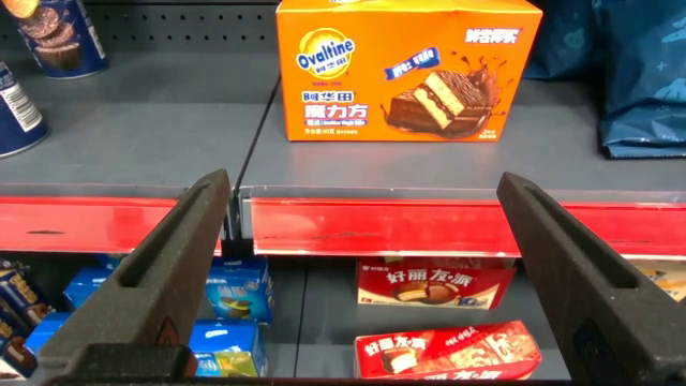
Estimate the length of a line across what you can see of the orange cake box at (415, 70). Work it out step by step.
True span ~ 17.1 cm
Edges: (282, 70), (522, 70)
Span in the image = 522 - 282 = 240 px
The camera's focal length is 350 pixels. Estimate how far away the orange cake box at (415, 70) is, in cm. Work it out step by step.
Depth = focal length * true span / span in the image = 350 * 17.1 / 240 = 24.9 cm
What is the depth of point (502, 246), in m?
0.246
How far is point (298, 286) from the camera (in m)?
0.613
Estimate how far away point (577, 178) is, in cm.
24.6
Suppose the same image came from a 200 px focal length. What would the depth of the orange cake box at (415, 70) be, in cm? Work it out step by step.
Depth = focal length * true span / span in the image = 200 * 17.1 / 240 = 14.3 cm
